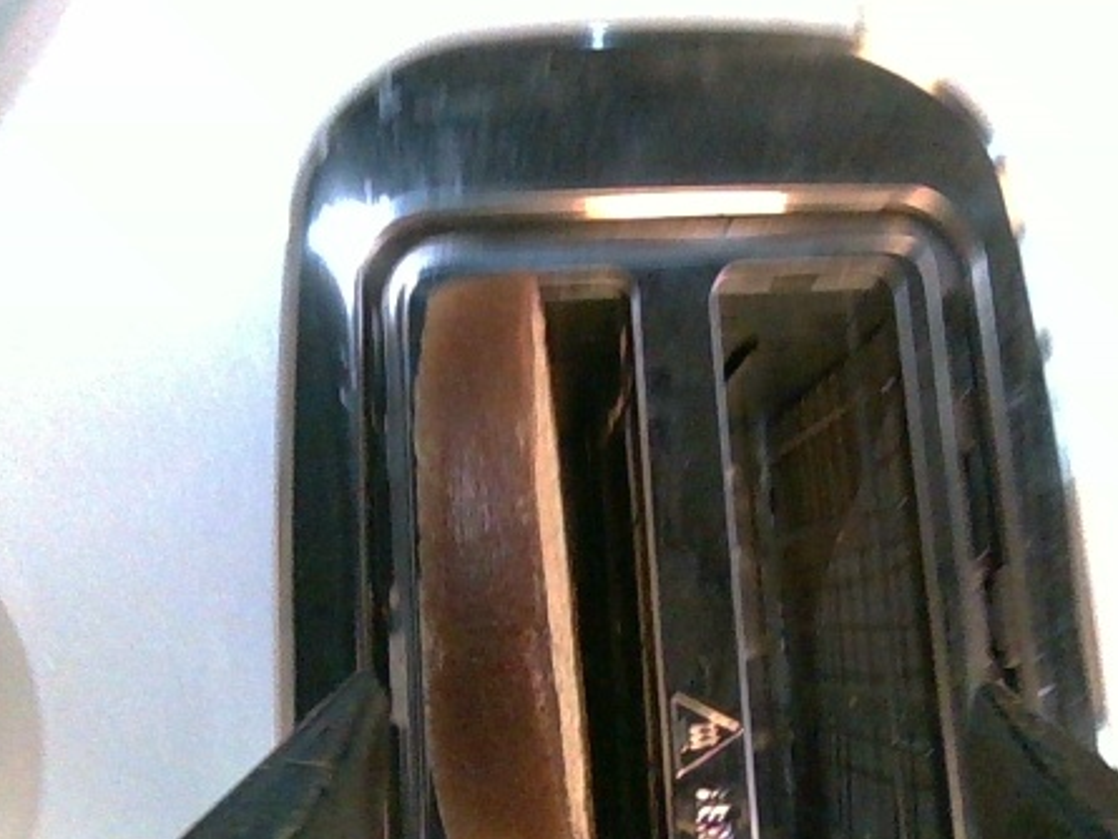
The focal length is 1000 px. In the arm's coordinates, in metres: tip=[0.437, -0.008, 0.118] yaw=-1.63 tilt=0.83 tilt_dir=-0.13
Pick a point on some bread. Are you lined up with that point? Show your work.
Bread: pixel (498, 619)
Going straight down, the gripper lands at: (611, 740)
Offset right in the image ≈ -0.017 m
Offset up in the image ≈ 0.016 m
Image right, in the arm's axes = (cos(yaw), sin(yaw)) = (cos(-1.63), sin(-1.63)) = (-0.059, -0.998)
Image up, in the arm's axes = (-sin(yaw), cos(yaw)) = (0.998, -0.059)
Move = offset right × image right + offset up × image up = -0.017 × (-0.059, -0.998) + 0.016 × (0.998, -0.059) = (0.017, 0.016) m
New position = tip + move = (0.437, -0.008) + (0.017, 0.016) = (0.454, 0.008) m
Distance to move = √(0.017² + 0.016²) = 0.023 m
Lined up (within 0.02 m)? 0.023 ≥ 0.02, so no
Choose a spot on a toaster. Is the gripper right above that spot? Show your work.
Toaster: pixel (682, 227)
Going straight down, the gripper lands at: (611, 740)
Offset right in the image ≈ 0.015 m
Offset up in the image ≈ 0.099 m
Image right, in the arm's axes = (cos(yaw), sin(yaw)) = (cos(-1.63), sin(-1.63)) = (-0.059, -0.998)
Image up, in the arm's axes = (-sin(yaw), cos(yaw)) = (0.998, -0.059)
Move = offset right × image right + offset up × image up = 0.015 × (-0.059, -0.998) + 0.099 × (0.998, -0.059) = (0.098, -0.021) m
New position = tip + move = (0.437, -0.008) + (0.098, -0.021) = (0.535, -0.029) m
Distance to move = √(0.098² + (-0.021)²) = 0.100 m
Lined up (within 0.02 m)? 0.100 ≥ 0.02, so no
